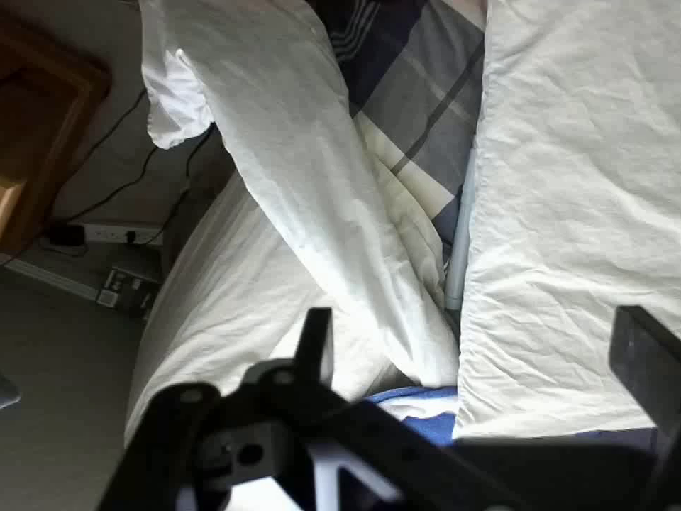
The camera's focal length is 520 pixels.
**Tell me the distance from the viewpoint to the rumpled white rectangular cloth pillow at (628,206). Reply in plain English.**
From where the picture was taken, the rumpled white rectangular cloth pillow at (628,206) is about 20.3 inches away.

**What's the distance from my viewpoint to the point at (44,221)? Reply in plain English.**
The point at (44,221) sits 50.1 inches from the camera.

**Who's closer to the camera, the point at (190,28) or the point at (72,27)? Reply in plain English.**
For the point at (190,28) versus the point at (72,27), closer to the camera is the point at (190,28).

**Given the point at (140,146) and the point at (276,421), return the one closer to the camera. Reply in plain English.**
Of the point at (276,421) and the point at (140,146), the one nearer the lens is the point at (276,421).

